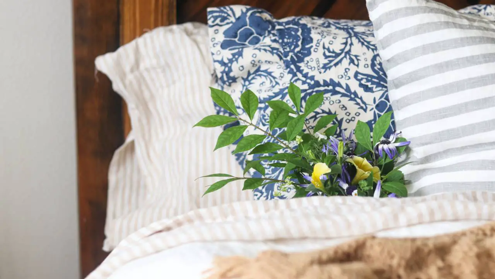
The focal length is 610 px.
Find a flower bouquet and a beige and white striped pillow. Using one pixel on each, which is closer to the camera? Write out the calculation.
Flower bouquet: at (312, 148), depth ≈ 110.3 cm
Beige and white striped pillow: at (164, 130), depth ≈ 149.6 cm
Depths: 110.3 < 149.6
Closer: flower bouquet
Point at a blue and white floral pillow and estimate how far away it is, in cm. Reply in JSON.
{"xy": [300, 65], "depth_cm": 131.6}
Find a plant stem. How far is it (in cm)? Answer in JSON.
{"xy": [267, 179], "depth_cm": 108.8}
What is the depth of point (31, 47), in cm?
140.6
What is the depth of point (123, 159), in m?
1.551
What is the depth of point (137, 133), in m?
1.498
